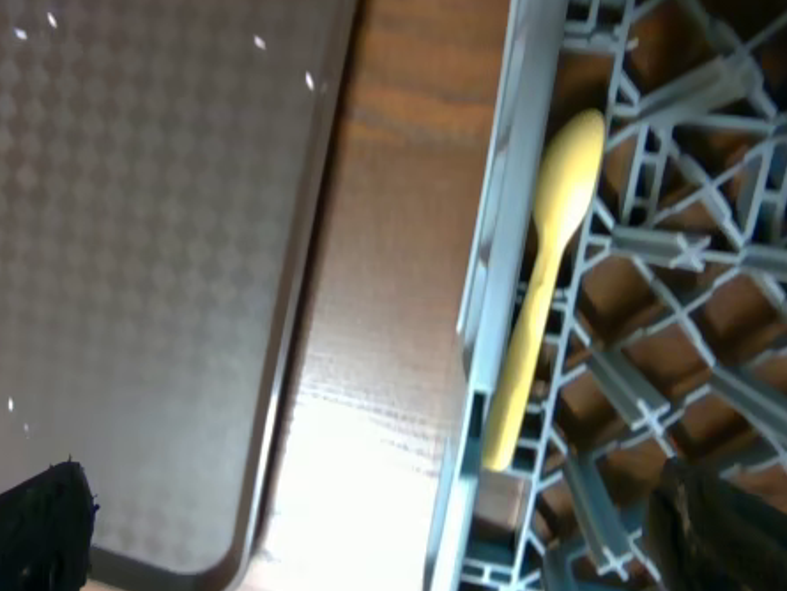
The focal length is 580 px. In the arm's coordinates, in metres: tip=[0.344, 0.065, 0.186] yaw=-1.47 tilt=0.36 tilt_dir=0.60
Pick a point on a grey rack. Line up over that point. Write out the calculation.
Grey rack: pixel (784, 230)
Going straight down, the gripper lands at: (432, 325)
Offset right in the image ≈ 0.147 m
Offset up in the image ≈ 0.048 m
Image right, in the arm's axes = (cos(yaw), sin(yaw)) = (cos(-1.47), sin(-1.47)) = (0.101, -0.995)
Image up, in the arm's axes = (-sin(yaw), cos(yaw)) = (0.995, 0.101)
Move = offset right * image right + offset up * image up = 0.147 * (0.101, -0.995) + 0.048 * (0.995, 0.101) = (0.063, -0.141) m
Goal = tip + move = (0.344, 0.065) + (0.063, -0.141) = (0.407, -0.076) m
Length of the move = sqrt(0.063^2 + (-0.141)^2) = 0.154 m
Lined up to begin with (within 0.02 m)? 0.154 >= 0.02, so no
